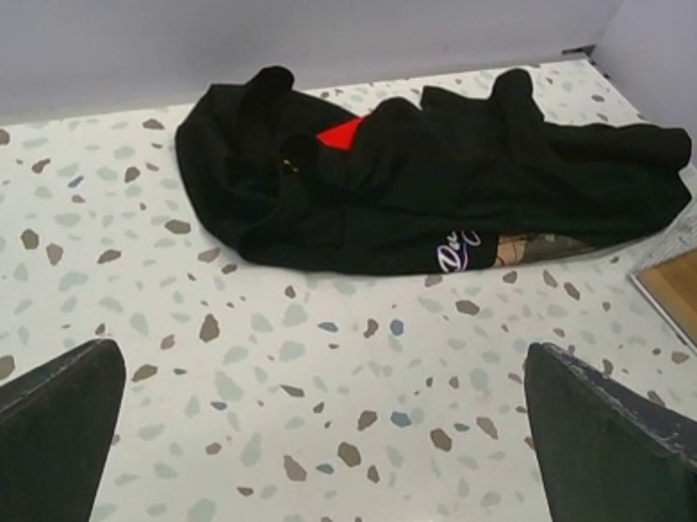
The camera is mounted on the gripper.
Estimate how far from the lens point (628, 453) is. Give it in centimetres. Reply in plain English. Point (628, 453) has a depth from the camera of 9.4 cm.
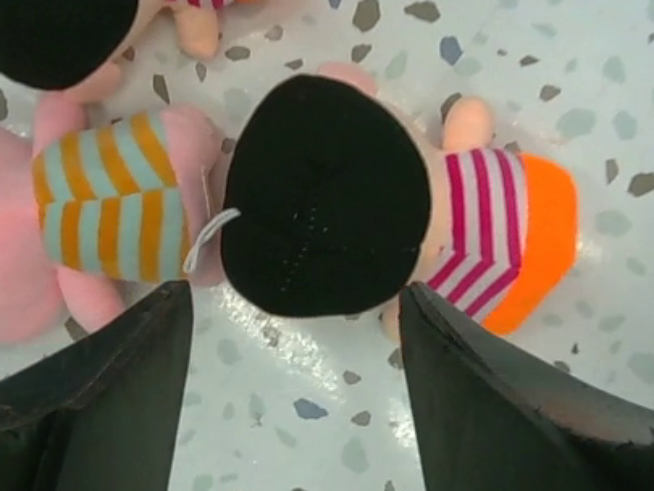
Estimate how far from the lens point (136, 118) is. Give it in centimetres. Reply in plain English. Point (136, 118) has a depth from the camera of 29.6 cm.
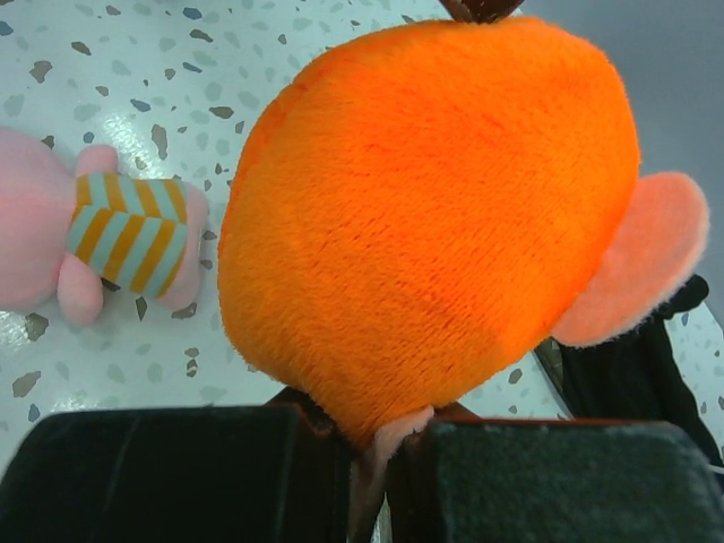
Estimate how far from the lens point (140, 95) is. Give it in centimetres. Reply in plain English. Point (140, 95) has a depth from the camera of 37.0 cm.
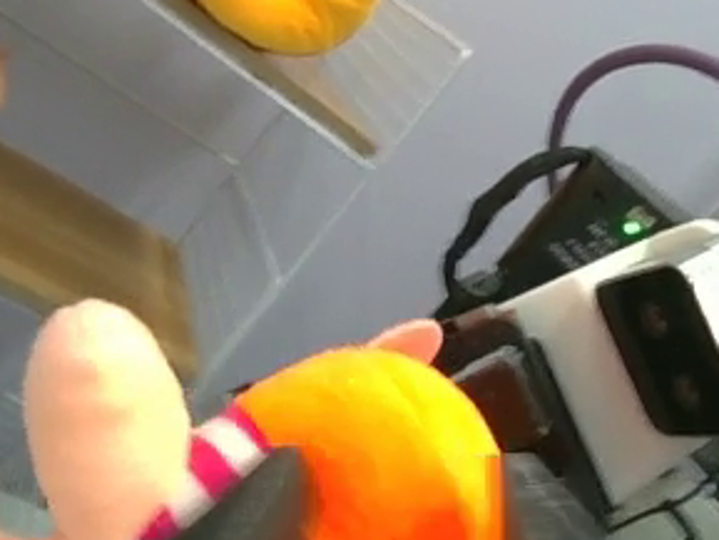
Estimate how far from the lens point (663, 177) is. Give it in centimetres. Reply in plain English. Point (663, 177) has a depth from the camera of 82.7 cm.
